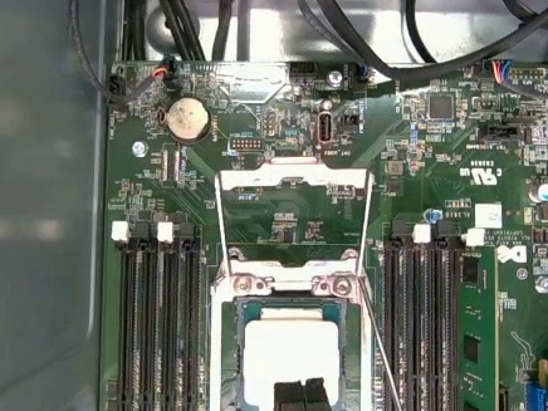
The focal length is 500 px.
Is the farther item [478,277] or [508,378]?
[508,378]

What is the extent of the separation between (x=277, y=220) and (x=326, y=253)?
0.092 feet

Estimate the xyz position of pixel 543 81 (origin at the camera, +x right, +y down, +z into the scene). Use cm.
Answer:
(13.3, -6.1, 24.4)

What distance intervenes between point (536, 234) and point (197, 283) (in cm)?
16.3

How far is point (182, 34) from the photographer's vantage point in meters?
0.255

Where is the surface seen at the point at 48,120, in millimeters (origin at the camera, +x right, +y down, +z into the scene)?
(-85, -32, 186)

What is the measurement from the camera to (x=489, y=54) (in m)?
0.234

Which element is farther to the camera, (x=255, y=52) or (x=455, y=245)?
(x=255, y=52)

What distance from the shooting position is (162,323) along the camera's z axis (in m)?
0.235

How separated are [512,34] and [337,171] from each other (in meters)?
0.103

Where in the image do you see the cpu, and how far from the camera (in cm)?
(288, 341), 22.8 cm

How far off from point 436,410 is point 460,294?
0.055 metres

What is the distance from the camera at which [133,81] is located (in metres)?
0.245

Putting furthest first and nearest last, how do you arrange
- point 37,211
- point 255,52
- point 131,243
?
point 255,52, point 131,243, point 37,211

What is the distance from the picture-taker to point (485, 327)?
8.26 inches

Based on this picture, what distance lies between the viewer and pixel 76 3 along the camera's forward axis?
0.204 m

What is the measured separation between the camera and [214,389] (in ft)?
0.765

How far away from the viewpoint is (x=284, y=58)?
25.9 centimetres
